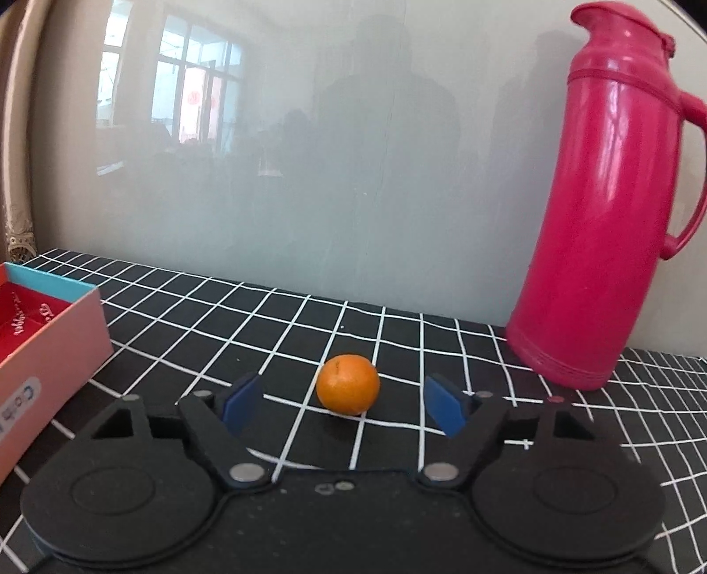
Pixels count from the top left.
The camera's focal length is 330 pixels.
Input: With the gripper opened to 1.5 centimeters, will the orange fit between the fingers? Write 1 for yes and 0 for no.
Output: 0
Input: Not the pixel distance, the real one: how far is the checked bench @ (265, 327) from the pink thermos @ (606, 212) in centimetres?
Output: 30.6 centimeters
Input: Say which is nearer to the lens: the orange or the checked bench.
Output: the orange
